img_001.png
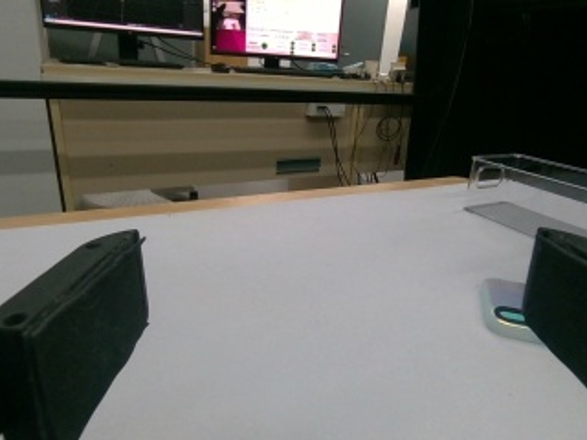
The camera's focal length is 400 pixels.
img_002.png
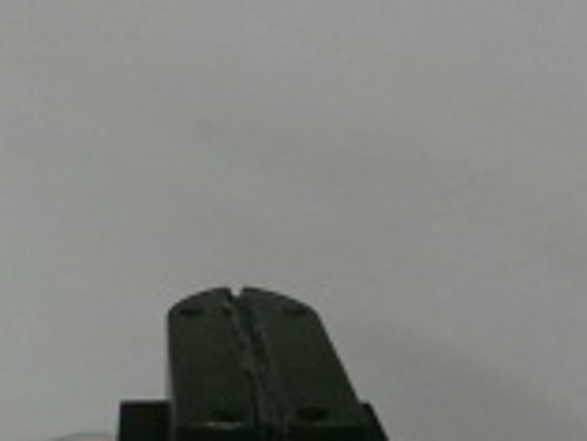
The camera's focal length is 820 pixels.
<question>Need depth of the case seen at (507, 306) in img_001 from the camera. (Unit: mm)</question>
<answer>317</answer>
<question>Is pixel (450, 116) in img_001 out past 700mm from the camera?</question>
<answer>Yes</answer>
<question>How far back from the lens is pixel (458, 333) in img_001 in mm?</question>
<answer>285</answer>
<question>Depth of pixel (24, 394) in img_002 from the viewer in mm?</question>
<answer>156</answer>
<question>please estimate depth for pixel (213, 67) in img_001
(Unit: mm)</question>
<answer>1554</answer>
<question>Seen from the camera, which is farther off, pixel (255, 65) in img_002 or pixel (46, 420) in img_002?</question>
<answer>pixel (255, 65) in img_002</answer>
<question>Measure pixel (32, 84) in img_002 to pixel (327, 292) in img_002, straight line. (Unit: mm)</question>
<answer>97</answer>
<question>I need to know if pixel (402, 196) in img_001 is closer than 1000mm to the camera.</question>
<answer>Yes</answer>
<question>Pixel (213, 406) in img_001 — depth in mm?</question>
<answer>211</answer>
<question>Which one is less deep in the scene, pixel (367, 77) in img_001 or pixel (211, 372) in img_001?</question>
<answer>pixel (211, 372) in img_001</answer>
